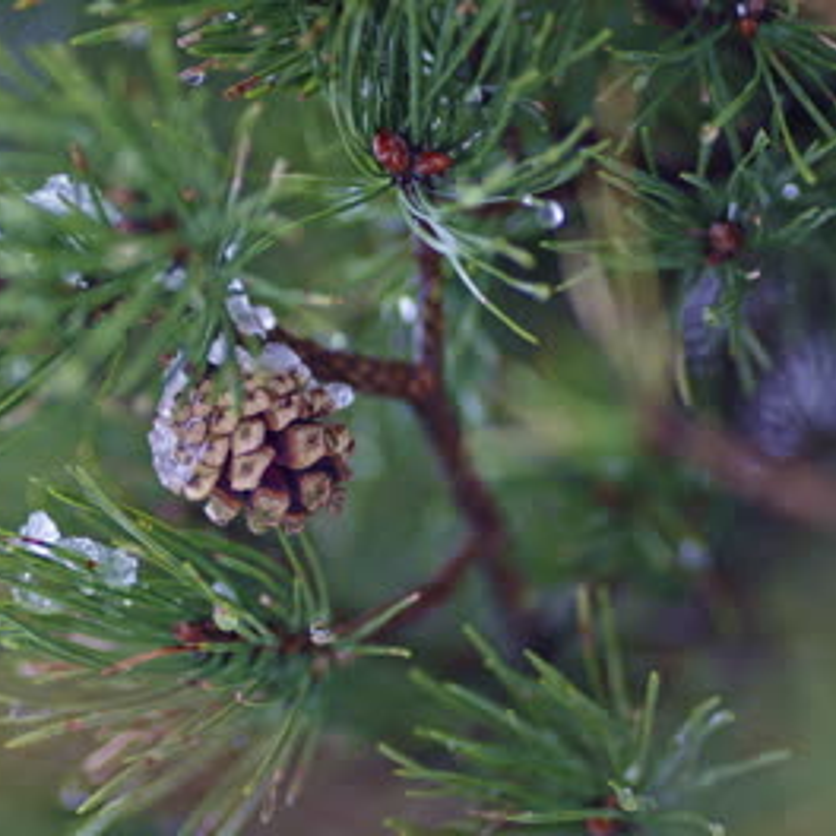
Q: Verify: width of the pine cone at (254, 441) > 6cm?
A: nope
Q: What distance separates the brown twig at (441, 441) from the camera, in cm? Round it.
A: From where the picture was taken, the brown twig at (441, 441) is about 40cm away.
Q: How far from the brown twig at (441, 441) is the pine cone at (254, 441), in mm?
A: Measured point to point, the pine cone at (254, 441) and the brown twig at (441, 441) are 72mm apart.
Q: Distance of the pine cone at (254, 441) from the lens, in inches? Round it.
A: In this image, the depth of the pine cone at (254, 441) is roughly 13in.
